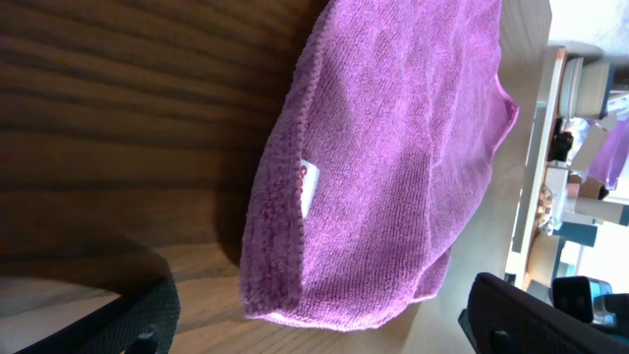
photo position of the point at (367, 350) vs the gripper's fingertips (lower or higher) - lower
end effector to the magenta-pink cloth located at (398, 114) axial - 11.1 cm
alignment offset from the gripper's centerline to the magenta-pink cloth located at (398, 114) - 4.7 cm to the right, 2.4 cm up
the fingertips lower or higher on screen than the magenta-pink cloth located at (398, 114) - lower
